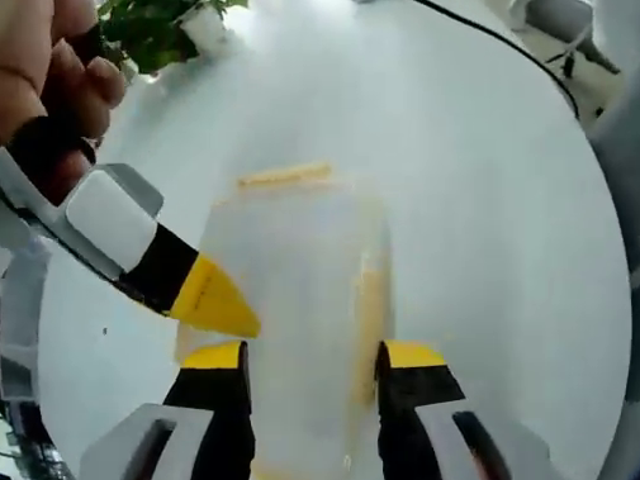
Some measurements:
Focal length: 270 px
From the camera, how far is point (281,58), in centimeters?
about 33.4 cm

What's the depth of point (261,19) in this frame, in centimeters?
about 44.8 cm

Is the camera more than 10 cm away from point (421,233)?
yes

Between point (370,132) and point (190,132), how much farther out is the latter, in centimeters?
about 12.4 cm

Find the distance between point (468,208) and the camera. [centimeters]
about 17.5 cm

